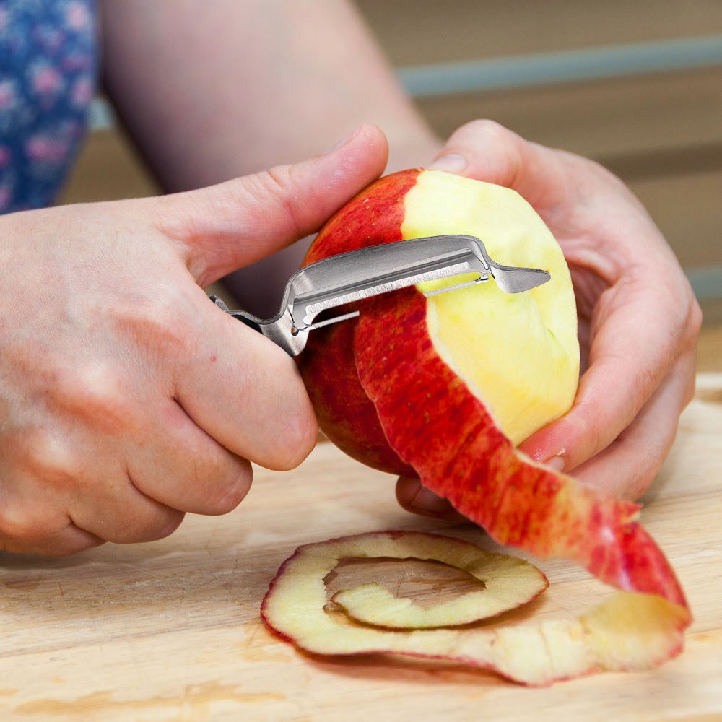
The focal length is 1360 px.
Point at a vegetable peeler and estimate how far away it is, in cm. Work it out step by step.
Pixel: (377, 281)
Endpoints: (224, 310), (548, 272)
Size in the image = √((548 − 224)² + (310 − 272)²) = 326 px
True size ≈ 8.7 cm
Distance from the camera = focal length × true size / size in the image = 1360 × 8.7 / 326 = 36.3 cm
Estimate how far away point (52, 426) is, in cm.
37.5
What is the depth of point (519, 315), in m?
0.376
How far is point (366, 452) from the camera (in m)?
0.402
